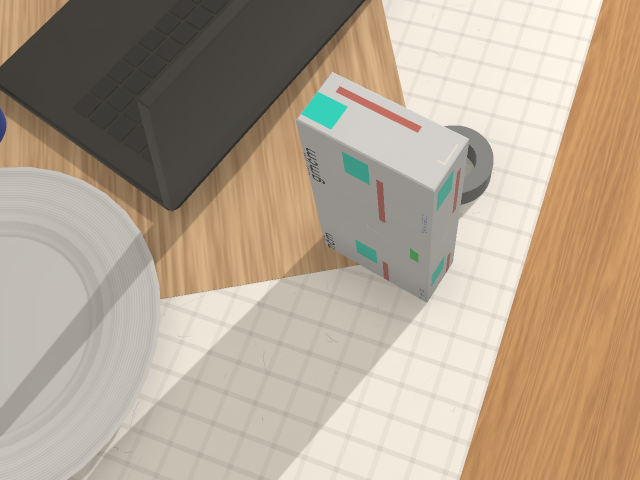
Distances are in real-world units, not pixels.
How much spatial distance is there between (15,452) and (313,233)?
0.249 meters

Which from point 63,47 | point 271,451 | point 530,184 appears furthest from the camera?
point 63,47

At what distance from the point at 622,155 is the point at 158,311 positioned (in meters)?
0.997

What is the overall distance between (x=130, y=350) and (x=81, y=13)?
0.992 ft

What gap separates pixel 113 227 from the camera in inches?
23.01

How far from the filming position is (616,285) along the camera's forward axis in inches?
48.41

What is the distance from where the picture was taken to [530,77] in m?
0.616

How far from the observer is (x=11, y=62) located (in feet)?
2.157

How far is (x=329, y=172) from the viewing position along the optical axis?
1.497 feet

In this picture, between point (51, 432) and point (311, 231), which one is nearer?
point (51, 432)

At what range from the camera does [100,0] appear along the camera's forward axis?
0.675 meters

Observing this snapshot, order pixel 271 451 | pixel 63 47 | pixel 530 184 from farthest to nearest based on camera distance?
1. pixel 63 47
2. pixel 530 184
3. pixel 271 451

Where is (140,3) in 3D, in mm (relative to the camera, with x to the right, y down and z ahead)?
(-150, -198, 669)

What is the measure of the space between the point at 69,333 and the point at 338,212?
215mm

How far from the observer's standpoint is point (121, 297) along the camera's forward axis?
563 mm

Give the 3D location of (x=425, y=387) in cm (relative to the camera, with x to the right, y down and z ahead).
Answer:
(7.0, 9.7, 52.7)

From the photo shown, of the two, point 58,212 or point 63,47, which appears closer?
point 58,212

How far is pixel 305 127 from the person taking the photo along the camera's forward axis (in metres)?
0.424

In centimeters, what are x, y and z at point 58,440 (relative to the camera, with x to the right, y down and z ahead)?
(-17.2, 13.2, 52.6)

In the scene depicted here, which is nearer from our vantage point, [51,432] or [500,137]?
[51,432]

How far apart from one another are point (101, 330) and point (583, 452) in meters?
0.817

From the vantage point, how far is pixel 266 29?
48.7cm

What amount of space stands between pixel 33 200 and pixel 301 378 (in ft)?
0.808
